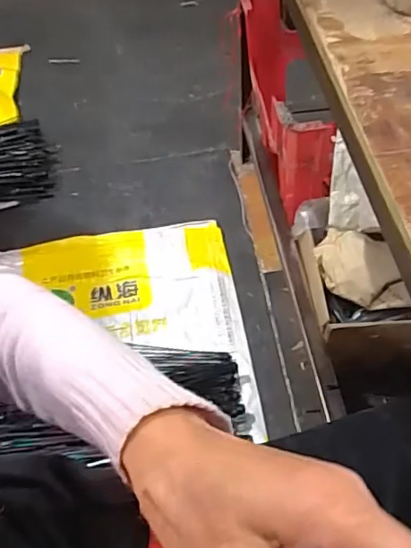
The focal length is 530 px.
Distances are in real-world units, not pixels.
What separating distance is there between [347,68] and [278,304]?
0.74 metres

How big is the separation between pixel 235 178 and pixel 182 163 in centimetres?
16.4

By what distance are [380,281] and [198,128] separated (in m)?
0.81

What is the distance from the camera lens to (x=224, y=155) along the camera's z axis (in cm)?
148.5

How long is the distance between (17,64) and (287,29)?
97.1cm

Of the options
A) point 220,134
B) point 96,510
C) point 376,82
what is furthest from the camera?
point 220,134

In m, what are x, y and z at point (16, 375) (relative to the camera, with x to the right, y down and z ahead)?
(-0.107, 0.057, 0.337)

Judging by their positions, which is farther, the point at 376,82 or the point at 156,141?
the point at 156,141

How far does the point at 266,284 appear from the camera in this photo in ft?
4.18

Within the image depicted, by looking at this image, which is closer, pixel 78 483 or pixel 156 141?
pixel 78 483

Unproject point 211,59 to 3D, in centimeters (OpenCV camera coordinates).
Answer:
(2.9, -70.7, 172.0)

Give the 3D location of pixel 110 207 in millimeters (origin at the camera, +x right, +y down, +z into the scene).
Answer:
(-236, -180, 1433)

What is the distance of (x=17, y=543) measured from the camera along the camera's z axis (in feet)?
1.41

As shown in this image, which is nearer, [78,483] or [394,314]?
[78,483]

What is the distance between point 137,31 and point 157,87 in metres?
0.27

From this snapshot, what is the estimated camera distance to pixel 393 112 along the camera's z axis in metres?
0.52

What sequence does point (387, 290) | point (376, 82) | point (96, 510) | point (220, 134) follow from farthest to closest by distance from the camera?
point (220, 134), point (387, 290), point (376, 82), point (96, 510)

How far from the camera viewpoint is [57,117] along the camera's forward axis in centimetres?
161.4

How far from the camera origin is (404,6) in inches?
24.50

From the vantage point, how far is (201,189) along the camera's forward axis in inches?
56.61

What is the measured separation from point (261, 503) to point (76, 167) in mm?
1377

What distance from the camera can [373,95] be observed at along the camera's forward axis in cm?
54.0

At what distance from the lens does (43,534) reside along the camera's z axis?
16.99 inches
